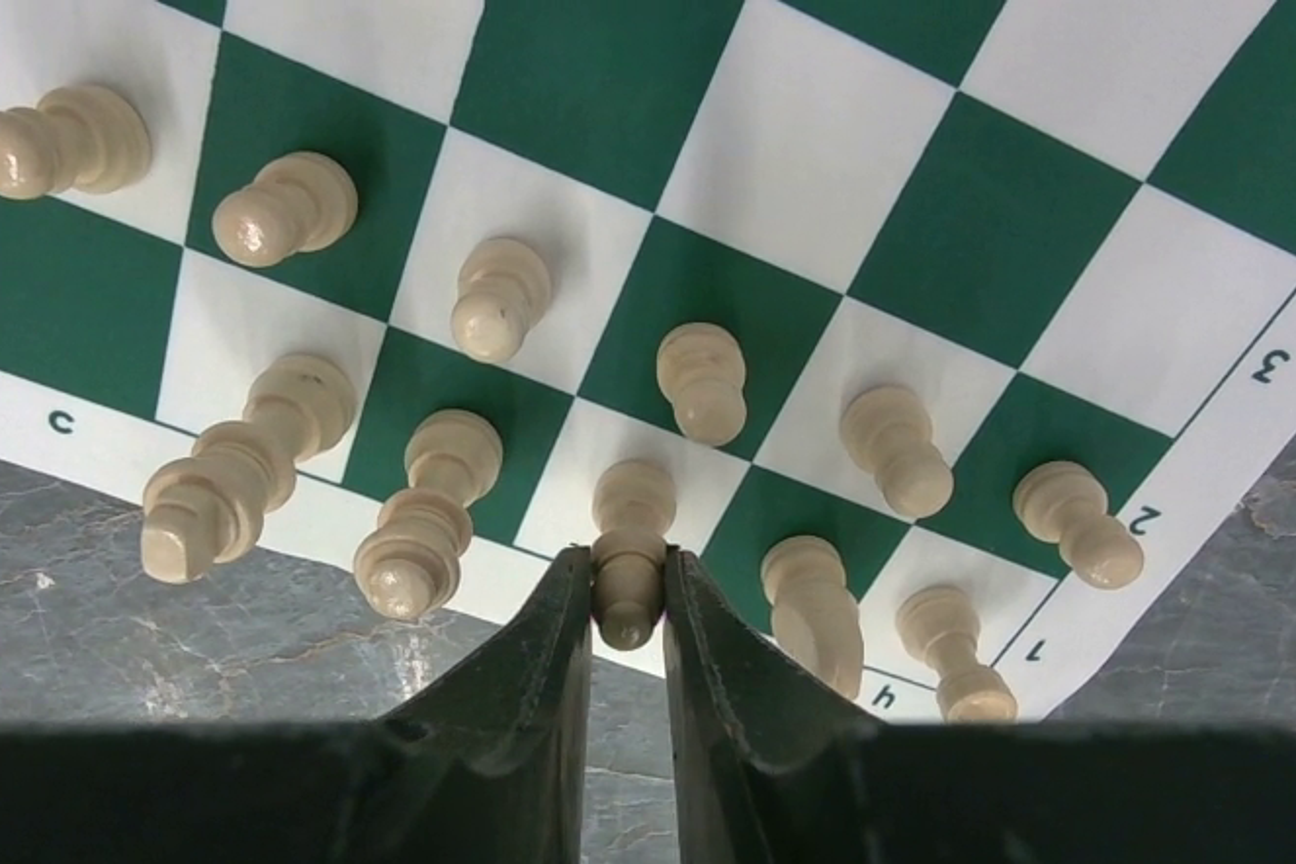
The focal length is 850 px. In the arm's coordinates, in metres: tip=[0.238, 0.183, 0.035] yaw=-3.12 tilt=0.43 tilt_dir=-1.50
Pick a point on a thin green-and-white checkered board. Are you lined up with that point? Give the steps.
Thin green-and-white checkered board: pixel (1089, 214)
Going straight down, the gripper lands at: (627, 570)
Gap right in the picture ≈ 0.079 m
Gap up in the picture ≈ 0.057 m
Picture right, in the arm's axes = (cos(yaw), sin(yaw)) = (cos(-3.12), sin(-3.12)) = (-1.000, -0.022)
Picture up, in the arm's axes = (-sin(yaw), cos(yaw)) = (0.022, -1.000)
Move = gap right × picture right + gap up × picture up = 0.079 × (-1.000, -0.022) + 0.057 × (0.022, -1.000) = (-0.078, -0.059) m
Target = tip + move = (0.238, 0.183) + (-0.078, -0.059) = (0.160, 0.124) m
Length of the move = √((-0.078)² + (-0.059)²) = 0.098 m
Lined up (within 0.02 m)? 0.098 ≥ 0.02, so no
